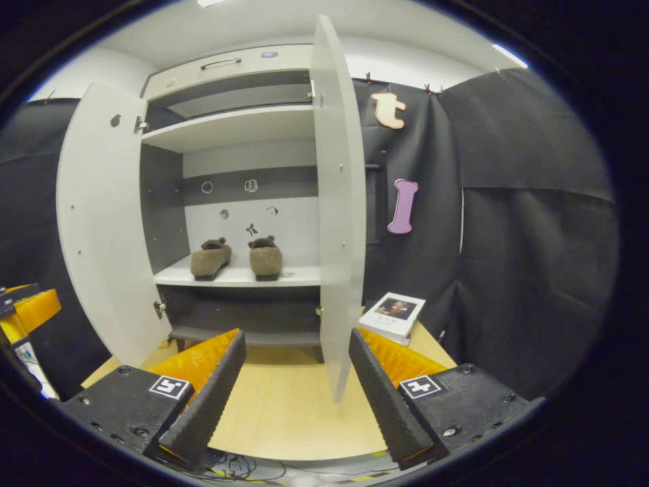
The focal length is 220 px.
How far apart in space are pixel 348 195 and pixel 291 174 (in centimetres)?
55.1

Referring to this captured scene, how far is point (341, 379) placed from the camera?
268 mm

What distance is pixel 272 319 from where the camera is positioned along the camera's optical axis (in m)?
0.611

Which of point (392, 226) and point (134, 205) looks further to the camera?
point (392, 226)

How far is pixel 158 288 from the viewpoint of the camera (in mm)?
460

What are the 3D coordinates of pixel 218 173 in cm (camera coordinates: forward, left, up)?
(66.9, 36.9, 28.9)

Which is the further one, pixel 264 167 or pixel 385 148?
pixel 385 148

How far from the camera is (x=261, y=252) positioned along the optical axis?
1.539ft

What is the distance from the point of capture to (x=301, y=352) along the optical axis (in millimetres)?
612

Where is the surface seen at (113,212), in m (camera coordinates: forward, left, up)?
(0.294, 0.453, 0.085)

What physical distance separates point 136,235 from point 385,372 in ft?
1.917

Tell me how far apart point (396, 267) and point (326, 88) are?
980mm

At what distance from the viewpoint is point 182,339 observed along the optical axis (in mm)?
504

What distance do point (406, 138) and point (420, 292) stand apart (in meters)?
0.934

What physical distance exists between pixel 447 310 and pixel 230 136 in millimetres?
1472

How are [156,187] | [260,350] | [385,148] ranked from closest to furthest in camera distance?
[156,187]
[260,350]
[385,148]

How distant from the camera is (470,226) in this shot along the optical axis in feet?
3.086

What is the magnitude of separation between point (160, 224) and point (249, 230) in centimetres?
31.5

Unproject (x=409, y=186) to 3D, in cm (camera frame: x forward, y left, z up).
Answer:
(98.9, -43.0, 32.0)

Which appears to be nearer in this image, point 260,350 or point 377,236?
point 260,350

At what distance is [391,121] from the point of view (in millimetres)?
933

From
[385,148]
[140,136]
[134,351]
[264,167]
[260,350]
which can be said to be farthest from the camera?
[385,148]

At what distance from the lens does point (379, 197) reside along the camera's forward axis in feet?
3.224
